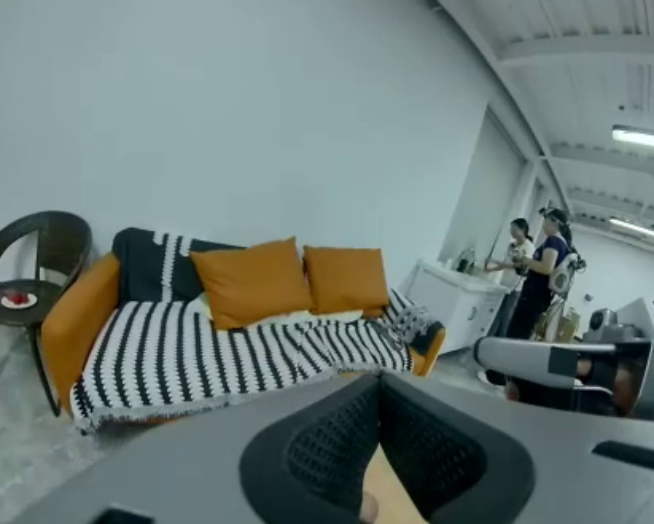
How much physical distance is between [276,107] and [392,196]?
3.084ft

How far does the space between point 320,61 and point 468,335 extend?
93.20 inches

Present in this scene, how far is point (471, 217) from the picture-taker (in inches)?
93.75

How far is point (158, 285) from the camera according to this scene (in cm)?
106.7

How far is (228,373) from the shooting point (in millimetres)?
794

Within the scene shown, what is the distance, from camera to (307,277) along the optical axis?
4.493 feet

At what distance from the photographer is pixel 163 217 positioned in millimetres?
1088

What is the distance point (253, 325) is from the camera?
43.44 inches

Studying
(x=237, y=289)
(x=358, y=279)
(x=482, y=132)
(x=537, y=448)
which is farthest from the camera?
(x=482, y=132)

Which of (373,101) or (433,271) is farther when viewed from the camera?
(433,271)

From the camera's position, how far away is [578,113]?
1.458 metres

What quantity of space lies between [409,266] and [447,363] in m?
0.999

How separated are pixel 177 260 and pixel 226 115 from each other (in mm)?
722

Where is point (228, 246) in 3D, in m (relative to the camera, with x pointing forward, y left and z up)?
(1.265, 0.520, 0.081)

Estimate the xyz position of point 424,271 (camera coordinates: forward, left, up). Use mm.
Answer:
(1912, -809, -83)

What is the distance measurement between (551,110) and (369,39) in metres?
2.330

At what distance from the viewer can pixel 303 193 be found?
4.432ft

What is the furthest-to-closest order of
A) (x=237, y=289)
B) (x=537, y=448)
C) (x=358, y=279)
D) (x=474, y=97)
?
(x=474, y=97)
(x=358, y=279)
(x=237, y=289)
(x=537, y=448)

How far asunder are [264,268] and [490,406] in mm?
1155

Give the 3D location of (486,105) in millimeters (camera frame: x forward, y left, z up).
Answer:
(1722, -1450, 1510)

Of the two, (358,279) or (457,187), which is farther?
(457,187)

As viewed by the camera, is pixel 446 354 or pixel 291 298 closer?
pixel 291 298

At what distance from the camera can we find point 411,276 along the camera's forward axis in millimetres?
1970
